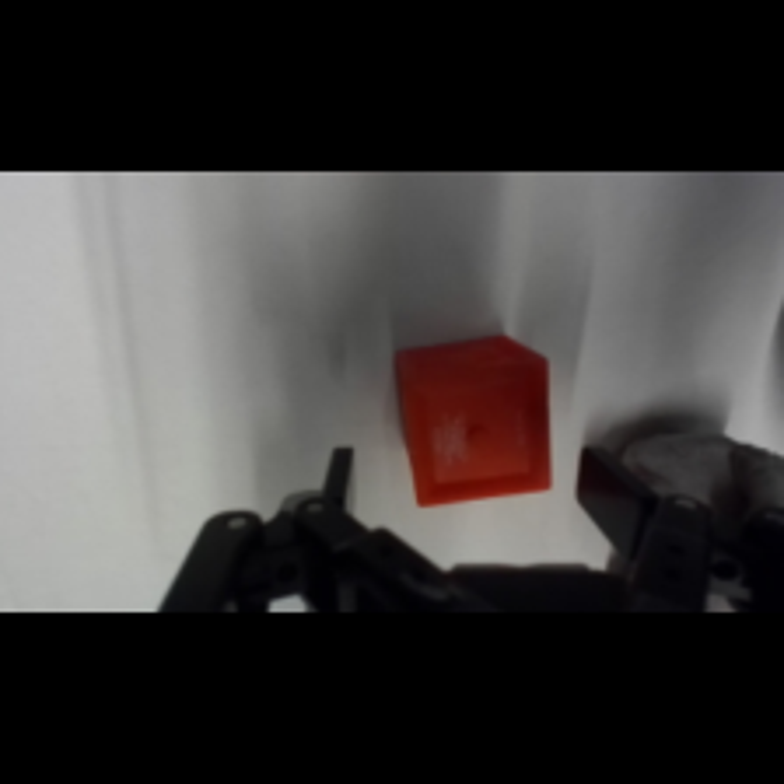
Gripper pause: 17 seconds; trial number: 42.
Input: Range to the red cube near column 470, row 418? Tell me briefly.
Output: That's 15.9 cm.
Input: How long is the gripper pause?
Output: The gripper pause is 17 seconds.
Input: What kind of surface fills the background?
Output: A plain whitish surface with grey shadows
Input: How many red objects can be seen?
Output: There is one red object.
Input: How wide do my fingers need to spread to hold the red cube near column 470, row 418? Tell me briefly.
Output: Looks like 5.4 cm.
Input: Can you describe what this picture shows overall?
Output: A red, box-like block sits on a pale surface between the open black fingers of a gripper. A greyish, rumpled-looking object is partly visible behind the right finger. The view is slightly blurry, with soft grey shadows and black bands along the top and bottom.
